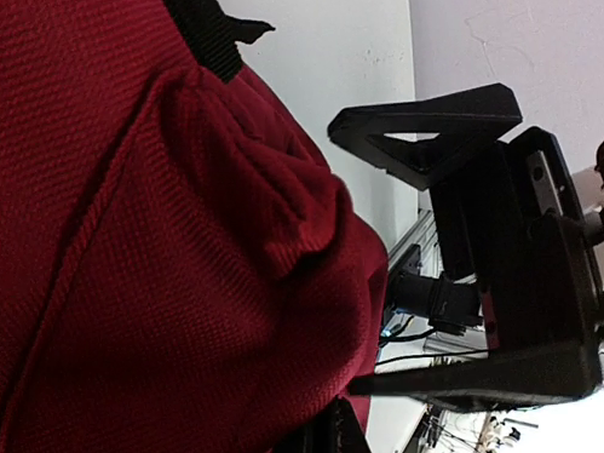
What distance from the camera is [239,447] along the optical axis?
0.08m

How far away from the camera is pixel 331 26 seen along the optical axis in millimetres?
401

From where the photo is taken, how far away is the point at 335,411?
8.5 cm

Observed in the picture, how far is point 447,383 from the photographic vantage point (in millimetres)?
111

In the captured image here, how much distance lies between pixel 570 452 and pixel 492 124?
10.873 ft

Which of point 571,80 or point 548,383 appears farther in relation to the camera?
point 571,80

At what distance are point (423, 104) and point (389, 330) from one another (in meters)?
0.53

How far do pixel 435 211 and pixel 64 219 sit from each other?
16.8cm

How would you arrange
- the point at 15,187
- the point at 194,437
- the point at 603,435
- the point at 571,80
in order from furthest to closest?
the point at 603,435 → the point at 571,80 → the point at 194,437 → the point at 15,187

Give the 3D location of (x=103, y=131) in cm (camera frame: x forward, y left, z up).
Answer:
(7.4, 3.9, 1.8)

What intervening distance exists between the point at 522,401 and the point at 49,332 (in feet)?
0.47

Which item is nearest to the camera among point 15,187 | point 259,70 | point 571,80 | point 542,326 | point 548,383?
point 15,187

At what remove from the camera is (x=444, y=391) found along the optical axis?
0.11m

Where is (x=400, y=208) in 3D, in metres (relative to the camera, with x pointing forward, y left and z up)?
(0.637, -0.154, 0.027)

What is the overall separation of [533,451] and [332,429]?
10.988 ft

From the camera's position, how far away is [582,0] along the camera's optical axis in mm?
436

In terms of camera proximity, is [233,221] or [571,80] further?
[571,80]

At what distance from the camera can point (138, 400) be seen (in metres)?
0.08

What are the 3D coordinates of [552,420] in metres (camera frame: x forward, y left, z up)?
(2.291, -1.717, -1.388)

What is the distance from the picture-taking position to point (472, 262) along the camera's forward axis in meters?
0.18

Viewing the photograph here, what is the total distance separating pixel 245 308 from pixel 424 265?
27.29 inches

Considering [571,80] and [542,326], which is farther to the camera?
[571,80]

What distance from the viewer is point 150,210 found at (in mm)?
81
